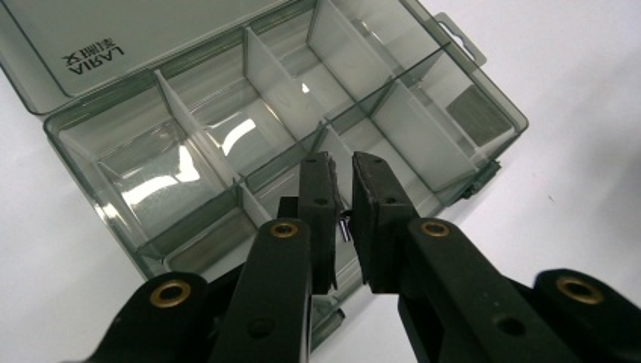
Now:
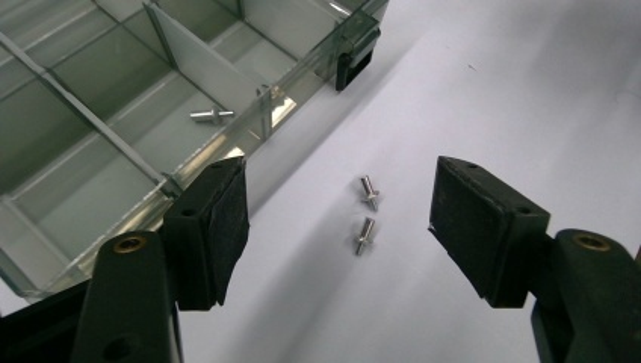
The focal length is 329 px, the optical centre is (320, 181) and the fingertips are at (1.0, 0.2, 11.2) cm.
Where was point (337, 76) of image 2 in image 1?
[452, 201]
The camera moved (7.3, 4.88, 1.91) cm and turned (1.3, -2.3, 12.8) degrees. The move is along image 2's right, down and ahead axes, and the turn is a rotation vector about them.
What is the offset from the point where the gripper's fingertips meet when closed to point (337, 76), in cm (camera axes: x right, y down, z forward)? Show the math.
In image 1: (452, 201)
Lens distortion: small
Corrected for the turn = (452, 201) rotated by (-1.3, 2.3, -12.8) degrees = (470, 177)
Disparity in x = 470 - 337 = 133 px
Pixels from centre = 470 - 320 = 150 px
Depth = (focal length * move right - pixels from centre * move ahead) / disparity = (329 * 7.3 - 150 * 1.91) / 133 = (2401.7 - 286.5) / 133 = 2115.2 / 133 = 15.9 cm
Right of the camera = (x - centre x) * depth / focal length = (337 - 320) * 15.9 / 329 = 0.8 cm
Down from the camera = (y - centre y) * depth / focal length = (76 - 181) * 15.9 / 329 = -5.1 cm
Offset = (right, down, depth) - fingertips = (0.8, -5.1, 15.9) - (1.0, 0.2, 11.2) = (-0.2, -5.3, 4.7) cm
Between the fingers? no
